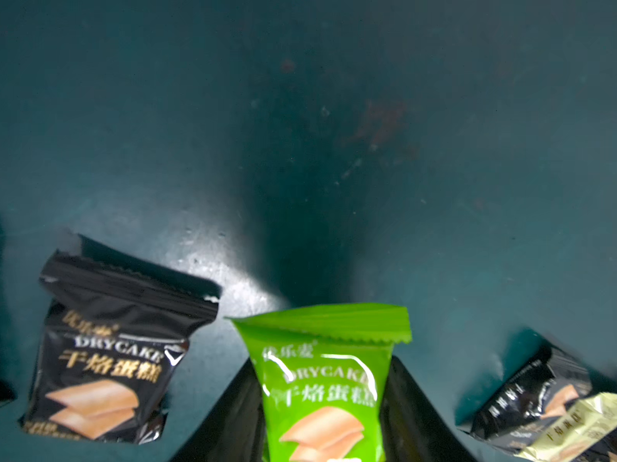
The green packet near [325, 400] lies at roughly 0.074 m from the camera.
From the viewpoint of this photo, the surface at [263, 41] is 0.075 m away.
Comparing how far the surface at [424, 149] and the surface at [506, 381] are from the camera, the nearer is the surface at [424, 149].
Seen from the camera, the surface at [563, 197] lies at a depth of 0.109 m.
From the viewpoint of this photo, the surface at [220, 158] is 0.088 m away.
